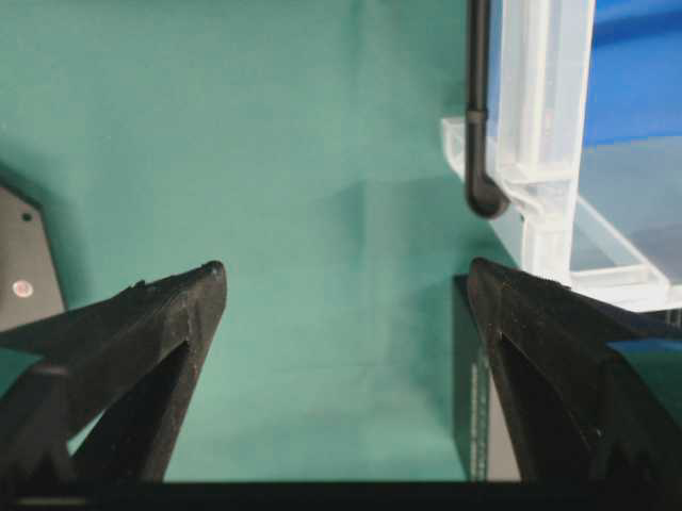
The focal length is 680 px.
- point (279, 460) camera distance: 49.5 centimeters
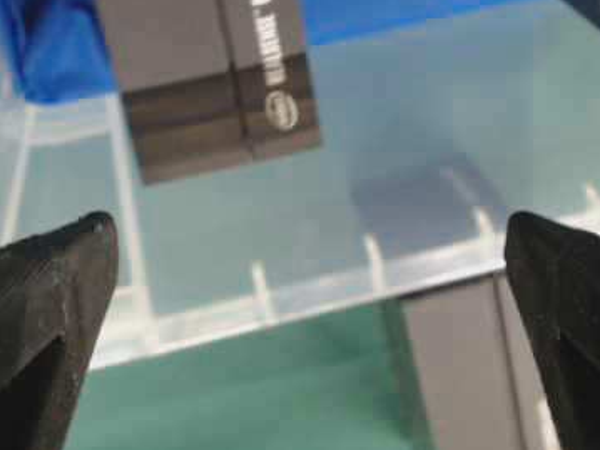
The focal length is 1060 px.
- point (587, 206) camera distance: 29.0 centimeters
